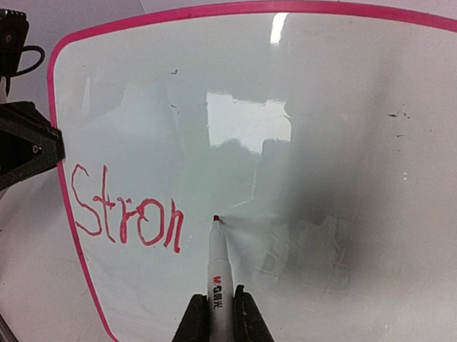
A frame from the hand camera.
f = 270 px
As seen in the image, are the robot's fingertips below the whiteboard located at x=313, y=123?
Yes.
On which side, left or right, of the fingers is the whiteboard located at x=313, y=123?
Confirmed: right.
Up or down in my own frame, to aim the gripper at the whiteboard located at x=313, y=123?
It's up.
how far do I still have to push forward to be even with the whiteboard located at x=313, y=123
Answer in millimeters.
Something like 53 mm.
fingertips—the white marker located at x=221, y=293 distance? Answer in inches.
My estimate: 0.4 in.
